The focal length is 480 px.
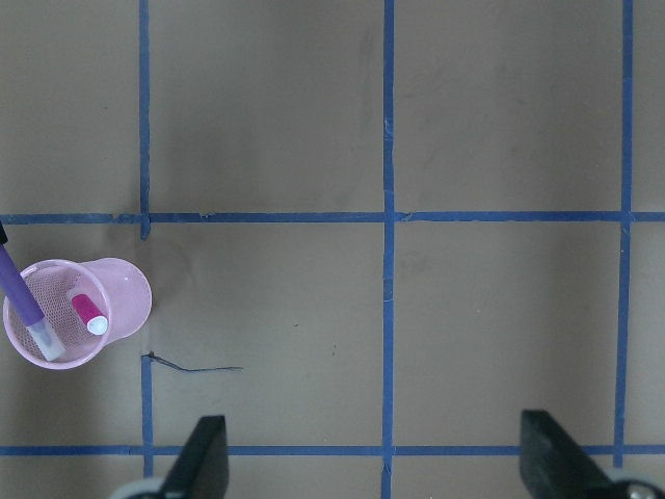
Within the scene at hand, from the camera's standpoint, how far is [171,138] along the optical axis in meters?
0.484

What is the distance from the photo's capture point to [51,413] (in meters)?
0.497

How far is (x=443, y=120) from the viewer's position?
48.3 centimetres

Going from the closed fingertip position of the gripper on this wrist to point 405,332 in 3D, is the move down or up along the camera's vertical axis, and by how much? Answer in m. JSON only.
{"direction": "down", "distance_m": 0.026}

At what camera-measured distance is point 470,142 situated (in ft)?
1.586

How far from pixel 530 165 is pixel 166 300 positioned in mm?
391

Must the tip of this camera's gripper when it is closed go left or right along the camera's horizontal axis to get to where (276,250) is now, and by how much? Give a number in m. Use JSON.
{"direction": "left", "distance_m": 0.070}

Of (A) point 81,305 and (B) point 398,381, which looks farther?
(B) point 398,381

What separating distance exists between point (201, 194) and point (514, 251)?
0.321 metres

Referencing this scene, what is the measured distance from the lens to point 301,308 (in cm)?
49.1

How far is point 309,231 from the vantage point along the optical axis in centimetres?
48.8

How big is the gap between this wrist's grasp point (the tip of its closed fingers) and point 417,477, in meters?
0.389

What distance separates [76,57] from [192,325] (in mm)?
293

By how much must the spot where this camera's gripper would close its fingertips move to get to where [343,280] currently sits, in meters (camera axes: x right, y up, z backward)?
(-0.003, 0.027, -0.330)

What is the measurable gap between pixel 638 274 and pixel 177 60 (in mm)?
511

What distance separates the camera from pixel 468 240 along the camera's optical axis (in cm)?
48.7

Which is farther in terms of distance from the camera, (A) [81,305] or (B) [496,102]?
(B) [496,102]

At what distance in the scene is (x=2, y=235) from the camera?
353mm

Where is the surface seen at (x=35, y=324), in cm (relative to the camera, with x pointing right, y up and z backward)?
(-23.5, -5.9, -37.9)

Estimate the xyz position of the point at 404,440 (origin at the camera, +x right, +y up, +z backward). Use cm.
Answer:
(7.2, -19.6, -49.6)

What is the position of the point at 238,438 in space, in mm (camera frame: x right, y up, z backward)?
(-99, -194, -497)

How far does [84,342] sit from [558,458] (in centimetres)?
44.1

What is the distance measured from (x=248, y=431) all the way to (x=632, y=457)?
0.397 metres

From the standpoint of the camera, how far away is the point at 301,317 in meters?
0.492
